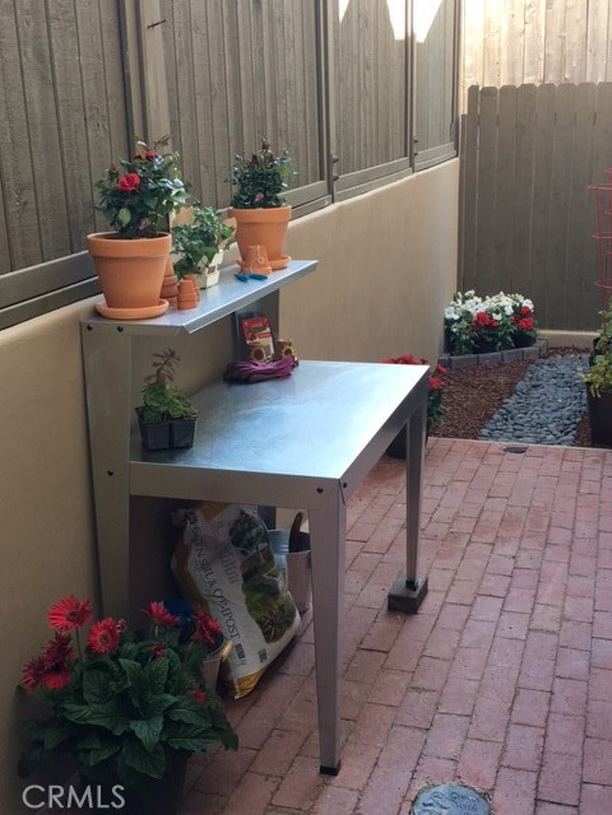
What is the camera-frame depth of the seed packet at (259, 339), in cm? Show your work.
Edge pixels: (253, 316), (264, 361)
Real size across the view ≈ 16.9 cm
Apparent size = √((264 - 253)² + (361 - 316)²) = 46 px
Focal length ≈ 1000 px
Distance from the camera = focal length · real size / apparent size = 1000 · 16.9 / 46 = 367.4 cm
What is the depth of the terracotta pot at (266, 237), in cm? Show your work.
Edge pixels: (272, 207), (273, 271)
Real size across the view ≈ 21.3 cm
Apparent size = √((273 - 272)² + (271 - 207)²) = 64 px
Distance from the camera = focal length · real size / apparent size = 1000 · 21.3 / 64 = 332.8 cm
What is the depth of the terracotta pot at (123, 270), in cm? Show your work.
Edge pixels: (87, 246), (171, 246)
Real size across the view ≈ 21.6 cm
Apparent size = 171 - 87 = 84 px
Distance from the camera = focal length · real size / apparent size = 1000 · 21.6 / 84 = 257.1 cm
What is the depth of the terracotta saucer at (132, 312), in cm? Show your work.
Edge pixels: (94, 309), (169, 307)
Real size across the view ≈ 19.4 cm
Apparent size = √((169 - 94)² + (309 - 307)²) = 75 px
Distance from the camera = focal length · real size / apparent size = 1000 · 19.4 / 75 = 258.7 cm
